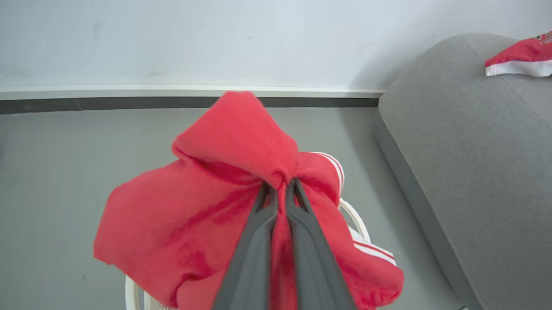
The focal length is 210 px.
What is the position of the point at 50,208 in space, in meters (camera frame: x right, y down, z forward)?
(-0.415, 0.081, 0.364)

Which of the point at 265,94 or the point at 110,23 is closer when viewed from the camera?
the point at 110,23

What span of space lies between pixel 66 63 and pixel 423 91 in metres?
0.72

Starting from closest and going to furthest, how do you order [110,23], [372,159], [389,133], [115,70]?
1. [110,23]
2. [115,70]
3. [389,133]
4. [372,159]

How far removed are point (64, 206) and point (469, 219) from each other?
73.9 centimetres

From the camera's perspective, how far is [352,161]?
23.13 inches

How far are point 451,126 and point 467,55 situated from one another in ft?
0.43

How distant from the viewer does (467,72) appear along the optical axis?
14.18 inches

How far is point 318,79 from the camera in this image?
1.876ft

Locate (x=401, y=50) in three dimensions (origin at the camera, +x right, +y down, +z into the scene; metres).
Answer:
(0.332, -0.305, 0.546)

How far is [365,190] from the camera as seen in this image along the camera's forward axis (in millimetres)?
548

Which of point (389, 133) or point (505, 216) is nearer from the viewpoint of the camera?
point (505, 216)

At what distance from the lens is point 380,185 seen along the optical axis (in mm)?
568

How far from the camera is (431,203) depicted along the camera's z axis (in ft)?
1.42

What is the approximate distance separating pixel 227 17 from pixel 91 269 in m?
0.51

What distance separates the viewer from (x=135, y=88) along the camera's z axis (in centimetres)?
45.9

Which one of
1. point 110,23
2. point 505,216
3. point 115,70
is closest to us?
point 505,216

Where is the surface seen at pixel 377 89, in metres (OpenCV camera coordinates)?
(0.323, -0.240, 0.663)

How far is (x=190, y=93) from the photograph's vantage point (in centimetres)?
50.2

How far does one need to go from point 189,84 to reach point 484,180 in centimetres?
61.3

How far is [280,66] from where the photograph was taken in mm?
511

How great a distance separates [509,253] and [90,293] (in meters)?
0.67
